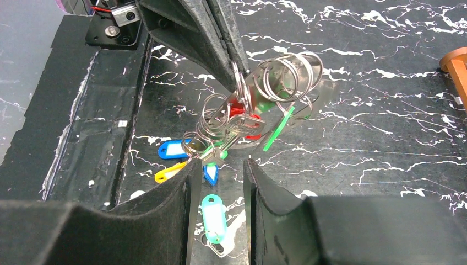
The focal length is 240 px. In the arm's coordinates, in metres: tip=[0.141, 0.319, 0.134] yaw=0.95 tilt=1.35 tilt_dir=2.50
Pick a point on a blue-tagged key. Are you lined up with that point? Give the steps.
Blue-tagged key: at (170, 150)
Where the gripper would land if lowered vertically: (216, 202)
Offset right in the image ≈ -0.052 m
Offset up in the image ≈ 0.056 m
Image right, in the arm's axes = (cos(yaw), sin(yaw)) = (cos(0.95), sin(0.95)) = (0.582, 0.813)
Image up, in the arm's axes = (-sin(yaw), cos(yaw)) = (-0.813, 0.582)
Move = offset right * image right + offset up * image up = -0.052 * (0.582, 0.813) + 0.056 * (-0.813, 0.582) = (-0.076, -0.010) m
New position = tip + move = (0.141, 0.319) + (-0.076, -0.010) = (0.065, 0.309) m
Distance to move = sqrt((-0.076)^2 + (-0.010)^2) = 0.077 m
Lined up (within 0.02 m)? 0.077 >= 0.02, so no
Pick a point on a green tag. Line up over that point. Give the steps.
Green tag: at (211, 203)
Where the gripper would land if lowered vertically: (216, 202)
Offset right in the image ≈ -0.005 m
Offset up in the image ≈ -0.001 m
Image right, in the arm's axes = (cos(yaw), sin(yaw)) = (cos(0.95), sin(0.95)) = (0.582, 0.813)
Image up, in the arm's axes = (-sin(yaw), cos(yaw)) = (-0.813, 0.582)
Move = offset right * image right + offset up * image up = -0.005 * (0.582, 0.813) + (-0.001) * (-0.813, 0.582) = (-0.002, -0.005) m
New position = tip + move = (0.141, 0.319) + (-0.002, -0.005) = (0.139, 0.314) m
Distance to move = sqrt((-0.002)^2 + (-0.005)^2) = 0.005 m
Lined up before the move (within 0.02 m)? 0.005 < 0.02, so yes
